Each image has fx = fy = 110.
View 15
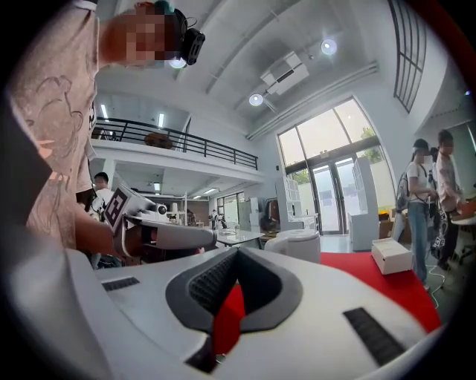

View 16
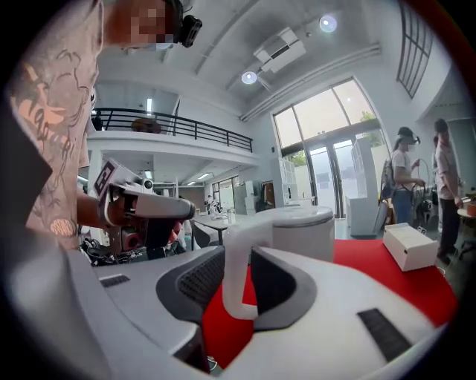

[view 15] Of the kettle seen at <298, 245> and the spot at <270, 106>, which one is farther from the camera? the spot at <270, 106>
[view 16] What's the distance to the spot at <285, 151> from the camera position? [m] 3.31 meters
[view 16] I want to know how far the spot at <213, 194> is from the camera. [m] 5.57 meters
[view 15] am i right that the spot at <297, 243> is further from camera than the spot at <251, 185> no
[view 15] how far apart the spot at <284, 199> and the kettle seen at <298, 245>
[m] 2.28 meters
